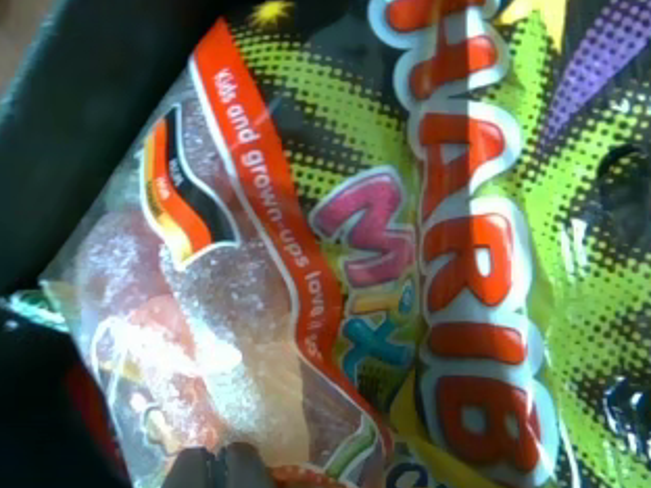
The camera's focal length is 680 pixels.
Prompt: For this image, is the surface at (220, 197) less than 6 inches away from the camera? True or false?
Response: True

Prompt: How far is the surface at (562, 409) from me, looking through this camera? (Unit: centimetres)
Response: In camera coordinates, the surface at (562, 409) has a depth of 9.6 centimetres.

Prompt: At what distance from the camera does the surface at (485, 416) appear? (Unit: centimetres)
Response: Relative to the camera, the surface at (485, 416) sits at a depth of 10.3 centimetres.

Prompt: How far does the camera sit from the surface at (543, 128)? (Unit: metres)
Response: Measured from the camera, the surface at (543, 128) is 0.097 metres away.

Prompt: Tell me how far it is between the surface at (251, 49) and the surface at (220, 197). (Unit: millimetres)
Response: The surface at (251, 49) and the surface at (220, 197) are 22 millimetres apart.

